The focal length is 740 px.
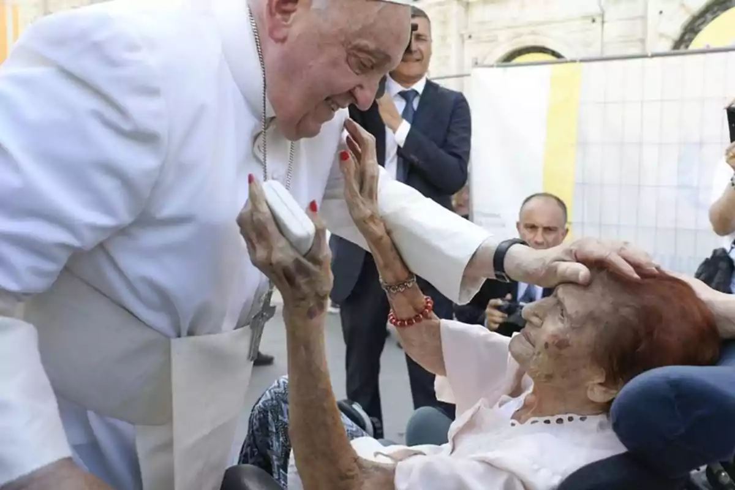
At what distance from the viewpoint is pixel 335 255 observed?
112 inches

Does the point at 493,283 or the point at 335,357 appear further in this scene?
the point at 335,357

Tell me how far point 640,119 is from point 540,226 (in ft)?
4.80

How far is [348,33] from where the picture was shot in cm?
109

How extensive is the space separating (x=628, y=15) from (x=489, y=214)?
4596mm

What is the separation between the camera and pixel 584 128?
4.33 metres

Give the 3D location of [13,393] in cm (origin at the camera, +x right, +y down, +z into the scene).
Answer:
(-45, 19, 93)

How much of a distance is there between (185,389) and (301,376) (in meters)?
0.18

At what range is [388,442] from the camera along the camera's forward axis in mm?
1898

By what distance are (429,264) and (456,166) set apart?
1.38 meters

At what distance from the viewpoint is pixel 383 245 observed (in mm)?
1609

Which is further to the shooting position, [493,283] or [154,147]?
[493,283]

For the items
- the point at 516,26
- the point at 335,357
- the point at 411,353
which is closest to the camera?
the point at 411,353

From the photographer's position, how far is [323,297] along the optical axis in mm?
1079

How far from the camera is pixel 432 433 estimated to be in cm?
190

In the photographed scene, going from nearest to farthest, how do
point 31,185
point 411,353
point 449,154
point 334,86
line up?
point 31,185
point 334,86
point 411,353
point 449,154

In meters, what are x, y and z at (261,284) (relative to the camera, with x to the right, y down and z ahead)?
(-0.18, 0.07, 1.27)

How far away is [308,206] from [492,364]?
0.74 metres

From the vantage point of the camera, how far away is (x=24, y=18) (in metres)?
4.56

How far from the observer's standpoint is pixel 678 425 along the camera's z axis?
3.46 feet

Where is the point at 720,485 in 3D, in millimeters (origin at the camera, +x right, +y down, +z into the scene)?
(616, 419, 1284)

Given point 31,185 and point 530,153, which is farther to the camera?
point 530,153

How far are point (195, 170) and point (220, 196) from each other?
0.20 ft
